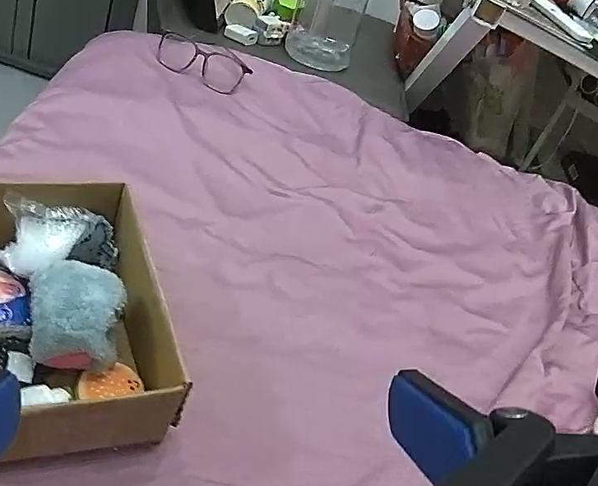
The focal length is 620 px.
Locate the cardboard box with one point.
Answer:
[160,288]

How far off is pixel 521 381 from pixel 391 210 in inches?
10.68

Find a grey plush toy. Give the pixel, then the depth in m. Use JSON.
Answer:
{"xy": [74, 304], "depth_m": 0.407}

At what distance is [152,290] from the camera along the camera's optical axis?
0.451m

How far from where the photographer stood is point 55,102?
69.3 centimetres

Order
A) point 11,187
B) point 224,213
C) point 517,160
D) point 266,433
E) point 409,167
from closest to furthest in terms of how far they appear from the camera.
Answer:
point 11,187 → point 266,433 → point 224,213 → point 409,167 → point 517,160

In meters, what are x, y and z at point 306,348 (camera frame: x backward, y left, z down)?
(-0.563, -0.008, 0.097)

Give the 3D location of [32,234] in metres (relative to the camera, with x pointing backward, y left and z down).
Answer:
(-0.459, 0.213, -0.006)

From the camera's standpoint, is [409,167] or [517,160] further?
[517,160]

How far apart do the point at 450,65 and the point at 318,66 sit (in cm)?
22.9

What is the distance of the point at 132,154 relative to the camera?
676mm

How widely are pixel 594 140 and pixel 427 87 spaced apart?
0.618 metres

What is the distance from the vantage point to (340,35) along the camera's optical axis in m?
1.010

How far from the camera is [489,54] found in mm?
1201

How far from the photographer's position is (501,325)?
26.41 inches

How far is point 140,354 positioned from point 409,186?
0.458 metres

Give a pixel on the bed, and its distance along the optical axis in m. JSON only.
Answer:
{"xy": [337, 218], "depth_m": 0.716}

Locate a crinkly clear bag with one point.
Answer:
(41, 230)

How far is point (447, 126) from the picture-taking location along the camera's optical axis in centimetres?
141.7

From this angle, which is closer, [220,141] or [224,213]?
[224,213]

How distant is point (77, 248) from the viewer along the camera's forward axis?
48.7 cm
